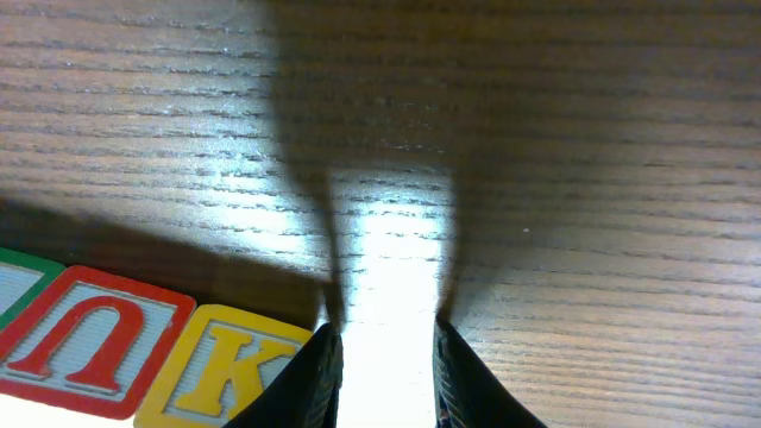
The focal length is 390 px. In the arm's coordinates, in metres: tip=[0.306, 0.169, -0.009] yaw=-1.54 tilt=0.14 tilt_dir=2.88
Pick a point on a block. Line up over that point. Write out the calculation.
Block: pixel (88, 340)
Spot straight below the gripper: (377, 338)
Error right in the picture ≈ -0.058 m
Error up in the picture ≈ 0.016 m
Picture right, in the arm's axes = (cos(yaw), sin(yaw)) = (cos(-1.54), sin(-1.54)) = (0.031, -1.000)
Picture up, in the arm's axes = (-sin(yaw), cos(yaw)) = (1.000, 0.031)
Move = error right × picture right + error up × picture up = -0.058 × (0.031, -1.000) + 0.016 × (1.000, 0.031) = (0.014, 0.058) m
Target = tip + move = (0.306, 0.169) + (0.014, 0.058) = (0.320, 0.227) m
Length of the move = √(0.014² + 0.058²) = 0.060 m
Lined up before the move (within 0.02 m)? 0.060 ≥ 0.02, so no
